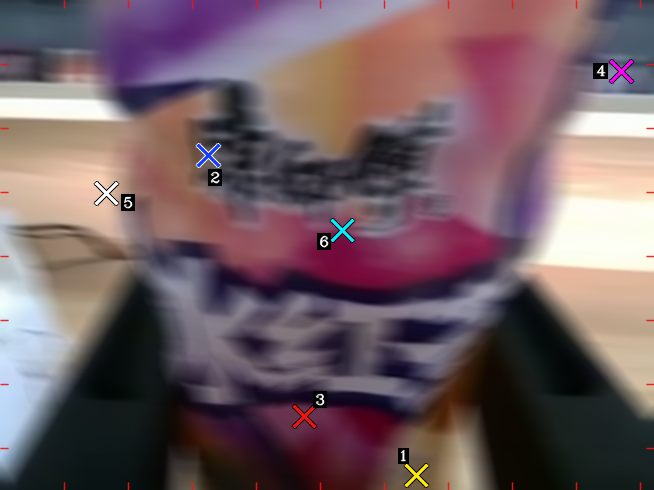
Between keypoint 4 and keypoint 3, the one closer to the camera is keypoint 3.
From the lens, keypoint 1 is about 9.3 cm away.
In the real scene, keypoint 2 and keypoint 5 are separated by 61.0 cm, point to point.
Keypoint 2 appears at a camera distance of 6.1 cm.
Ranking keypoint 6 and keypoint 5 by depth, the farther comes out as keypoint 5.
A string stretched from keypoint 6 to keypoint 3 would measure 3.0 cm.
